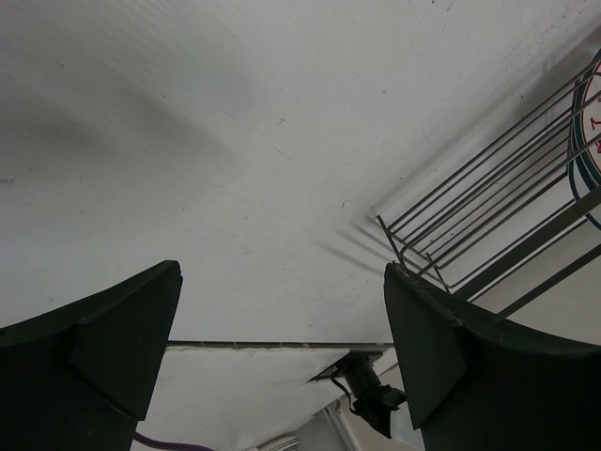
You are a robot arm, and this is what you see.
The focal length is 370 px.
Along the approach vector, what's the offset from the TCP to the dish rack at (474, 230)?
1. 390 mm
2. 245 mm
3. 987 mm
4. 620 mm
2. 245 mm
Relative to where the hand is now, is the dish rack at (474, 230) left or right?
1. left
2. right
2. right
